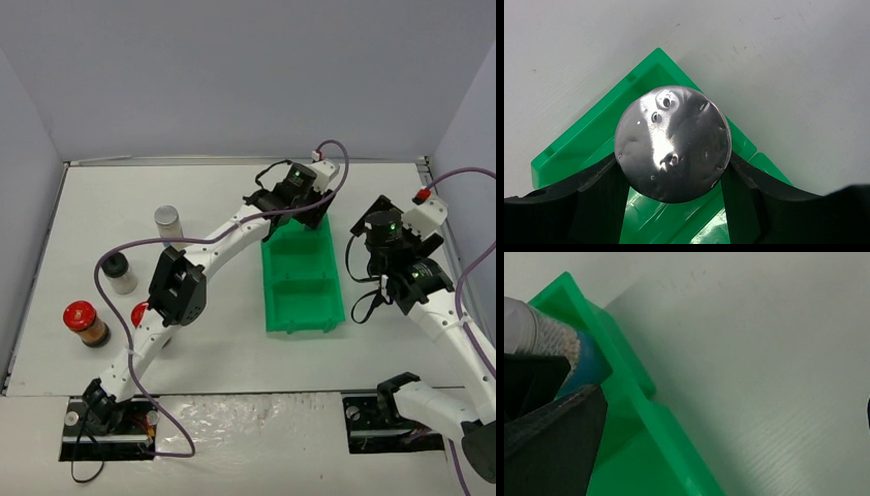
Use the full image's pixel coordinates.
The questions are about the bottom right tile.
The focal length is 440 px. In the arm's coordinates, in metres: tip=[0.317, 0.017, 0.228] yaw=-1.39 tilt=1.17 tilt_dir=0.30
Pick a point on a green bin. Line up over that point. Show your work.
Green bin: pixel (642, 454)
Spot straight below the gripper: (814, 440)
Offset right in the image ≈ -0.152 m
Offset up in the image ≈ -0.009 m
Image right, in the arm's axes = (cos(yaw), sin(yaw)) = (cos(-1.39), sin(-1.39)) = (0.180, -0.984)
Image up, in the arm's axes = (-sin(yaw), cos(yaw)) = (0.984, 0.180)
Move = offset right × image right + offset up × image up = -0.152 × (0.180, -0.984) + (-0.009) × (0.984, 0.180) = (-0.036, 0.148) m
Target = tip + move = (0.317, 0.017) + (-0.036, 0.148) = (0.281, 0.165) m
Length of the move = √((-0.036)² + 0.148²) = 0.152 m
Lined up before the move (within 0.02 m)? 0.152 ≥ 0.02, so no
